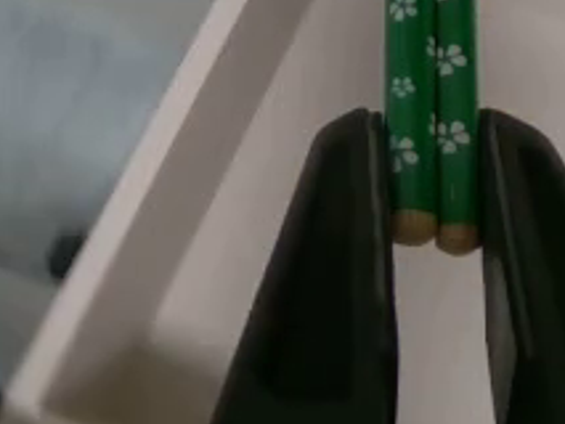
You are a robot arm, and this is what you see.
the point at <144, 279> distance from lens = 23.3 inches.
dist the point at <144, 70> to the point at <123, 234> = 21.8 inches.
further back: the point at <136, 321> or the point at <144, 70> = The point at <144, 70>.
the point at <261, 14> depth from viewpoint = 23.3 inches.
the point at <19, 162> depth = 41.3 inches.
